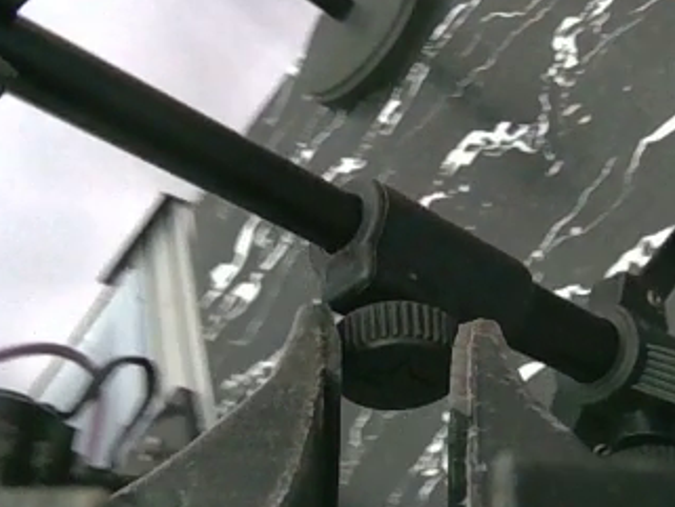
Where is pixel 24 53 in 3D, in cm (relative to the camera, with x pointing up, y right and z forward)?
(2.6, -3.9, 12.1)

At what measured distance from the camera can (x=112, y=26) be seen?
2.099ft

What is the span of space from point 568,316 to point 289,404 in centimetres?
8.7

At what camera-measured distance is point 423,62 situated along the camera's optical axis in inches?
19.82

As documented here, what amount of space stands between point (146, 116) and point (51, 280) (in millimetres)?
653

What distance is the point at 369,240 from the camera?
14.6 cm

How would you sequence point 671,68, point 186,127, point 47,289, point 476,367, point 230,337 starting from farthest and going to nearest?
point 47,289
point 230,337
point 671,68
point 186,127
point 476,367

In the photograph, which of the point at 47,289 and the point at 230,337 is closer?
the point at 230,337

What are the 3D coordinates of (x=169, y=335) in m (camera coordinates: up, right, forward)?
(-0.054, -0.109, 0.629)

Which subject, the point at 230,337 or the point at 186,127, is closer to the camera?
the point at 186,127

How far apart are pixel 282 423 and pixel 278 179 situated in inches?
2.14

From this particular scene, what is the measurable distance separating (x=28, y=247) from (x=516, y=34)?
0.447 metres

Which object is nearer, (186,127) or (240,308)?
(186,127)

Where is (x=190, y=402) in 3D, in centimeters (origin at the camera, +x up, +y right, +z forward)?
(-8.8, -8.4, 55.6)

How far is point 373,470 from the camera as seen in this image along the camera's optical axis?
38.9 centimetres

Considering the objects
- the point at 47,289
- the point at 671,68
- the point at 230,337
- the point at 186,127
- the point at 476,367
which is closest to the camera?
the point at 476,367

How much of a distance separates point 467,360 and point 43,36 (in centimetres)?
6.9

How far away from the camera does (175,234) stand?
27.66 inches

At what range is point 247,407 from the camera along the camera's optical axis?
4.09 inches

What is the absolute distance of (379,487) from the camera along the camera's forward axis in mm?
381

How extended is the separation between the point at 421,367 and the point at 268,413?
0.149 ft

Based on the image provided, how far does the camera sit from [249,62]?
26.39 inches

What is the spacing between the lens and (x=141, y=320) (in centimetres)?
68.0
